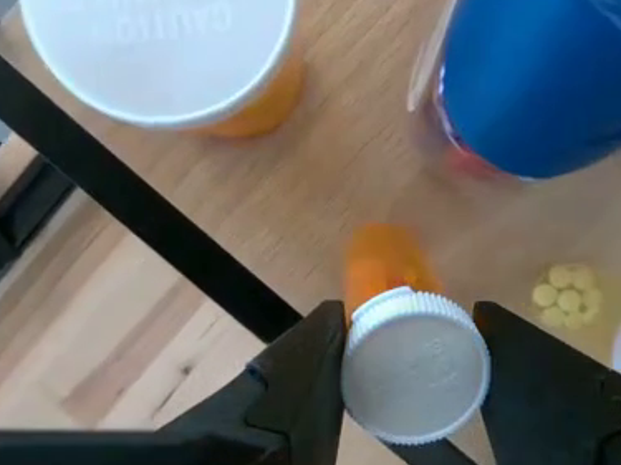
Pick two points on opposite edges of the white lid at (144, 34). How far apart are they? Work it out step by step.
Actual size ≈ 4.4 cm
Edges: (28, 34), (292, 34)
Size in the image = 292 - 28 = 264 px
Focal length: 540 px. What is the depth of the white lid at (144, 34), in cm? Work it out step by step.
Distance from the camera = focal length × actual size / size in the image = 540 × 4.4 / 264 = 9.0 cm
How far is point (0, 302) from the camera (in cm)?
30.3
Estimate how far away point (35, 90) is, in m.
0.124
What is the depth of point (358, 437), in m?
0.320
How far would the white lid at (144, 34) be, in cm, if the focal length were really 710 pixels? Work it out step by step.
Distance from the camera = focal length × actual size / size in the image = 710 × 4.4 / 264 = 11.8 cm
